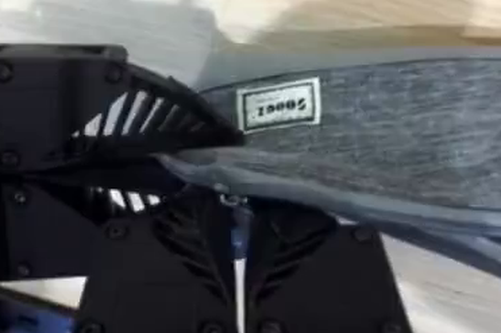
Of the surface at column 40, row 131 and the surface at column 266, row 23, the surface at column 266, row 23 is lower.
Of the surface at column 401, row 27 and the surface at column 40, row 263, the surface at column 401, row 27 is lower.
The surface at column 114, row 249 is 15.8 centimeters above the table.
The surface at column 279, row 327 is 17.4 centimeters above the table.
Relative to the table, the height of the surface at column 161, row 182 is 8.1 centimeters.
